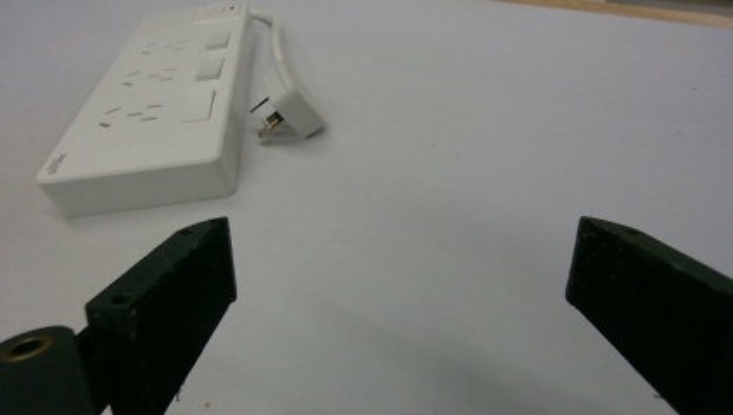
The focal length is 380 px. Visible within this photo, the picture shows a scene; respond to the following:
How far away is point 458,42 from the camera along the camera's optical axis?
30.0 centimetres

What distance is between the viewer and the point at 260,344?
0.449 feet

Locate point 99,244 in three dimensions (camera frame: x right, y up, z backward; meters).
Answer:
(-0.124, -0.017, -0.174)

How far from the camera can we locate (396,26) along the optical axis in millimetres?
328

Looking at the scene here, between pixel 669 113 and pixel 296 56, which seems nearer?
pixel 669 113

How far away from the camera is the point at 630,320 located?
77 millimetres

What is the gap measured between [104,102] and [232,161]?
91 mm

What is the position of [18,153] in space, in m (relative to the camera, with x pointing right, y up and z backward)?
(-0.212, 0.033, -0.227)

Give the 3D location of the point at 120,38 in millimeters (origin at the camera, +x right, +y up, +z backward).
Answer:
(-226, 155, -343)

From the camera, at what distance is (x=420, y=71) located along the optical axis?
27.2 cm

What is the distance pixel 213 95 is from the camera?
0.21m

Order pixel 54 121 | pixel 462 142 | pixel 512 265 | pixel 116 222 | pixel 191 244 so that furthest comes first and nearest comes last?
pixel 54 121, pixel 462 142, pixel 116 222, pixel 512 265, pixel 191 244

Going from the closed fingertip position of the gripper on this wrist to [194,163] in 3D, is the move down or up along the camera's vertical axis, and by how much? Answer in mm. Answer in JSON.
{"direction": "up", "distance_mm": 27}

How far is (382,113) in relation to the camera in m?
0.24

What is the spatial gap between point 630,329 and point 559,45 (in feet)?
0.90

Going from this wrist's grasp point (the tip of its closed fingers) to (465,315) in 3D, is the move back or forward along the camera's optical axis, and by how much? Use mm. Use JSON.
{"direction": "forward", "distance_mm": 28}

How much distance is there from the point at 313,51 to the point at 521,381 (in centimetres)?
27.4

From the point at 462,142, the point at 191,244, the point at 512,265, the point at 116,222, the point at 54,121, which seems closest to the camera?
the point at 191,244

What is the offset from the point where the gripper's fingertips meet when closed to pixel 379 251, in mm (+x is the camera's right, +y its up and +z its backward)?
(-3, -13, -51)

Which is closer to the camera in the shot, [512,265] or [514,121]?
[512,265]

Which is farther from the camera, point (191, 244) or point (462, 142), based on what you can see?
point (462, 142)

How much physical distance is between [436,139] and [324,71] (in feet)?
0.38

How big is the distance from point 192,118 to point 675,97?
286 millimetres

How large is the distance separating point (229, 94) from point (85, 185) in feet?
0.28

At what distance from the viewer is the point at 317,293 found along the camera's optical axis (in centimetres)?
15.1

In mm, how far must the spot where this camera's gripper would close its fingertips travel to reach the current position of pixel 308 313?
56

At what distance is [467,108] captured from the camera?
0.24m
